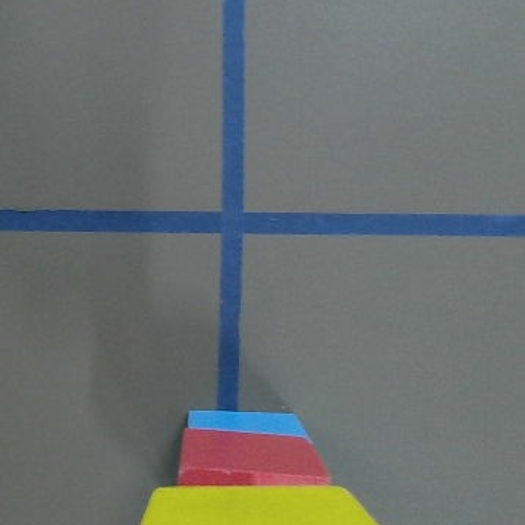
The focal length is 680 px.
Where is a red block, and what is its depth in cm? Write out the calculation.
Position in the image: (216, 456)
Edges: (181, 456), (318, 456)
Size in pixels = 318 - 181 = 137 px
True size: about 5.2 cm
Distance = focal length * true size / size in pixels = 680 * 5.2 / 137 = 25.8 cm
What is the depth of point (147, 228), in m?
0.310
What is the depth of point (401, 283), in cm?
31.3
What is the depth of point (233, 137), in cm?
30.8
